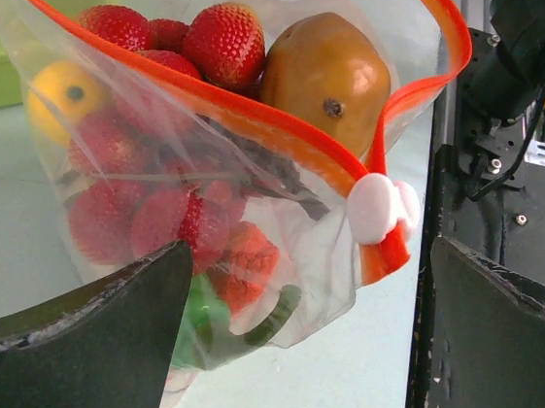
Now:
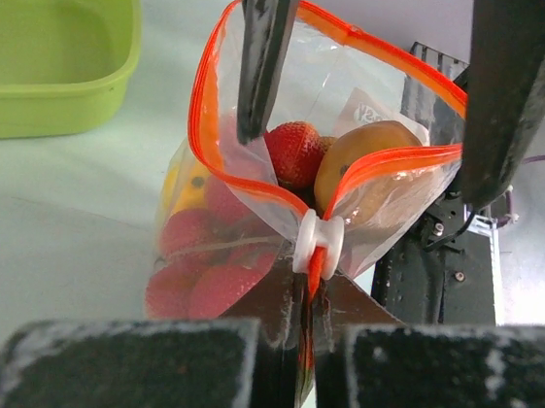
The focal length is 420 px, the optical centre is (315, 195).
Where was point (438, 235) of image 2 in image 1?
[495, 173]
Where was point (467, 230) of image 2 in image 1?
[525, 161]
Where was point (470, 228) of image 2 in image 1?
[529, 159]
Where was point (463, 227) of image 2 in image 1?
[519, 157]
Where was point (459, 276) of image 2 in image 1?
[520, 219]
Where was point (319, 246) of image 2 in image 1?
moved
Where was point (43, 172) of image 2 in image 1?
[39, 145]
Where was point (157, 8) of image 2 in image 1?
out of view
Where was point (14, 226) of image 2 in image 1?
[18, 213]
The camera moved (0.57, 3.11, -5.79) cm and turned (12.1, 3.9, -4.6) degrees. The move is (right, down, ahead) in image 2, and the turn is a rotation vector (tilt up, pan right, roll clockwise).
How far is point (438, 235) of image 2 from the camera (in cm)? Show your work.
In image 1: (495, 173)
Lens distortion: small
Corrected for the turn = (495, 173) rotated by (-12.1, -3.9, 4.6) degrees = (462, 275)
Parallax in y = 275 - 235 = 40 px
Pixels from centre = 275 - 195 = 80 px
Depth = (focal length × move down - pixels from centre × move ahead) / parallax = (420 × 3.11 - 80 × (-5.79)) / 40 = (1306.2 - (-463.2)) / 40 = 1769.4 / 40 = 44.2 cm
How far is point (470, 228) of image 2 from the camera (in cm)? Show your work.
In image 1: (529, 159)
Lens distortion: small
Corrected for the turn = (529, 159) rotated by (-12.1, -3.9, 4.6) degrees = (494, 264)
Parallax in y = 264 - 228 = 36 px
Pixels from centre = 264 - 195 = 69 px
Depth = (focal length × move down - pixels from centre × move ahead) / parallax = (420 × 3.11 - 69 × (-5.79)) / 36 = (1306.2 - (-399.51)) / 36 = 1705.71 / 36 = 47.4 cm
